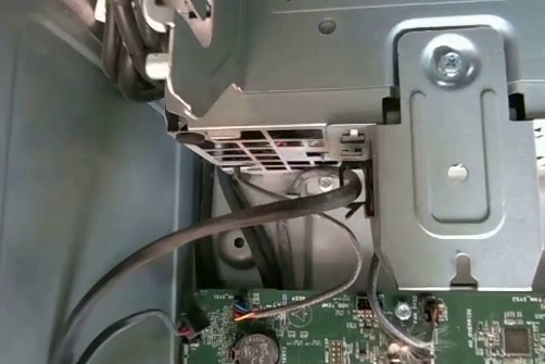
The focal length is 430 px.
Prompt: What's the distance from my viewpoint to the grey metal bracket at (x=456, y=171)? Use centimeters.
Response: Looks like 13.4 cm.

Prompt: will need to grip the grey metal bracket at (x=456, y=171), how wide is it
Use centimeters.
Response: The grey metal bracket at (x=456, y=171): about 4.9 cm.

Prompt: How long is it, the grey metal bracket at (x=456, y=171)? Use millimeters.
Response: Roughly 81 mm.

